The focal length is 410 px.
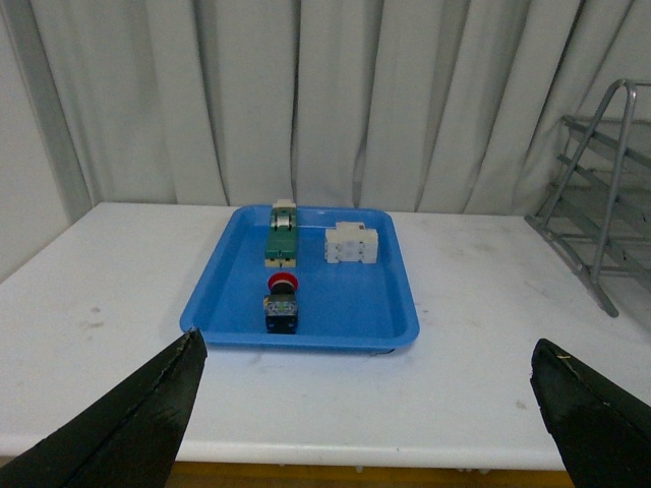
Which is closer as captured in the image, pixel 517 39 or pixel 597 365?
pixel 597 365

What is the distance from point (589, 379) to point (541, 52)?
66.6 cm

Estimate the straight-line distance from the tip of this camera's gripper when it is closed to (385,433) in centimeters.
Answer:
31.1

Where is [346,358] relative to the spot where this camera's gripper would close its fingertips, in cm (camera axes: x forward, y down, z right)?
(34.9, 9.9, 1.5)

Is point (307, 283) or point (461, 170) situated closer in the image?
point (307, 283)

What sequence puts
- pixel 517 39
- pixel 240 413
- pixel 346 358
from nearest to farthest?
1. pixel 240 413
2. pixel 346 358
3. pixel 517 39

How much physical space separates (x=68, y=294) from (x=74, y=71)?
360 mm

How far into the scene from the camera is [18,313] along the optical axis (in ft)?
1.640

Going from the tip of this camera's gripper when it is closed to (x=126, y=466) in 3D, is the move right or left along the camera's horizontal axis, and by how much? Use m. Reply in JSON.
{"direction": "left", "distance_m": 0.043}

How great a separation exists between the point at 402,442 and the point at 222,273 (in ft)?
1.044

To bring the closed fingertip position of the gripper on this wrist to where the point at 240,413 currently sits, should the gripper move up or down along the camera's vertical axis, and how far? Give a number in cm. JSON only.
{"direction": "down", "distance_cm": 13.4}

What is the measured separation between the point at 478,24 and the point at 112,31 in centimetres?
54.2

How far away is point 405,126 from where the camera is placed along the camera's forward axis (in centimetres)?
66.8

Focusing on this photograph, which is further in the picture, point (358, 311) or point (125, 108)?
point (125, 108)

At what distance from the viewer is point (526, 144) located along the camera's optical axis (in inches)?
26.61

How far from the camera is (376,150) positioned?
690mm

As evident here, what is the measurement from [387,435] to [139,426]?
339 mm

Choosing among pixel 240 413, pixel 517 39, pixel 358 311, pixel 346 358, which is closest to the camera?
pixel 240 413

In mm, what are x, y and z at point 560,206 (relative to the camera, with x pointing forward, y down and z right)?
(667, -71, 390)

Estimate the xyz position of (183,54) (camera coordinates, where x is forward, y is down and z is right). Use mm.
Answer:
(613, -298, -216)

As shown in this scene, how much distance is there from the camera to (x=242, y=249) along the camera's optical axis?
25.20 inches

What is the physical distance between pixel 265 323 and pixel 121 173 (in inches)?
18.21

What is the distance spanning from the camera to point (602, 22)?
580 mm

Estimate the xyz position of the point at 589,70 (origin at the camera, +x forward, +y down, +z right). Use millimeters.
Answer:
(614, -274, 404)

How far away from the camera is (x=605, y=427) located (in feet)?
0.248

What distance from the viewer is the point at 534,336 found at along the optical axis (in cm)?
49.1

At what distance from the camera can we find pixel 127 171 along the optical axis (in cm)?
73.3
